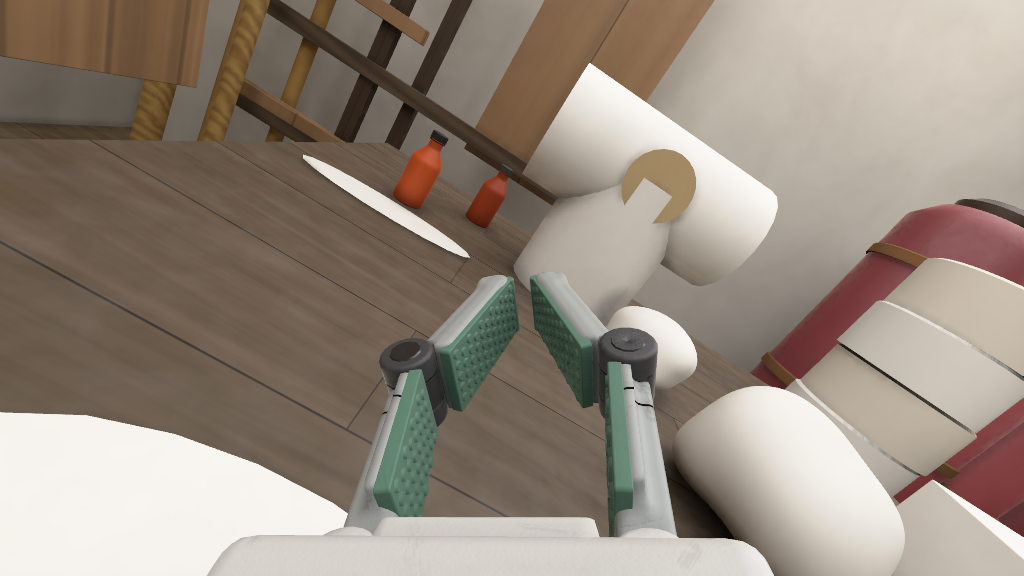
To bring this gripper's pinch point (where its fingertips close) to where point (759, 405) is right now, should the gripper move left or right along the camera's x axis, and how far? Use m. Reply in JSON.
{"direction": "right", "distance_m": 0.269}

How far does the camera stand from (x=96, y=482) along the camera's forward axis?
205 mm

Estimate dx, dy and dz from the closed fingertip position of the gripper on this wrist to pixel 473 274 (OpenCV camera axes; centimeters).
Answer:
(-7.4, -3.4, 58.5)

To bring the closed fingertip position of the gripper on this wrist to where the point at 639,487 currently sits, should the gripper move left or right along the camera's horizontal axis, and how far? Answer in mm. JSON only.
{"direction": "right", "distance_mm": 20}

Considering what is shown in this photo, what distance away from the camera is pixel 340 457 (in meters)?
0.295

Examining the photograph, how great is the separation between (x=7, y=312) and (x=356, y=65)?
150.9 cm

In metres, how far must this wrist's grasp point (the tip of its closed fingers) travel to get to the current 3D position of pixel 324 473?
0.214

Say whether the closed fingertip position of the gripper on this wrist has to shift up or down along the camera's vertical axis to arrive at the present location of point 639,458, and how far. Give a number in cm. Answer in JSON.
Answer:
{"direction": "down", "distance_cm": 2.5}

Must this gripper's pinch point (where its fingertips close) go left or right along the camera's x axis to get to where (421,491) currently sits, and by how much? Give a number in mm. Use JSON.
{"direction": "left", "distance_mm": 27}

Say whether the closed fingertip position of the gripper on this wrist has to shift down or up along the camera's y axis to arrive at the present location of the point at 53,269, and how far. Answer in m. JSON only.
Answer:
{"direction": "up", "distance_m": 0.023}

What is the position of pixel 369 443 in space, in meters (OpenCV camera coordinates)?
(-0.111, 0.121, 0.319)

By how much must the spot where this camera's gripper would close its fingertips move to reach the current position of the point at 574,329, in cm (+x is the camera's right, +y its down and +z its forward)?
(1.4, 0.3, -3.5)

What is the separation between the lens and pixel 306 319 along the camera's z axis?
0.397 meters

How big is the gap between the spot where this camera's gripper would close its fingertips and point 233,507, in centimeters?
20.9

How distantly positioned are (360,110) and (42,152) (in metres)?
1.296

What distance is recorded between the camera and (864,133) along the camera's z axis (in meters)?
1.774

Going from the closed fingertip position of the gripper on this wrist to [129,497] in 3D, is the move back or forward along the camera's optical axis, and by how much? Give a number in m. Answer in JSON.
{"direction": "forward", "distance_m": 0.049}

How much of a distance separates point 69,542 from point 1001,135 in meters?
2.851

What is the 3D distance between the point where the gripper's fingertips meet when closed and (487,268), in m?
0.659

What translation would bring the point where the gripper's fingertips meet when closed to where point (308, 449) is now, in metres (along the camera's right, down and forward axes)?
(-0.147, 0.104, 0.129)
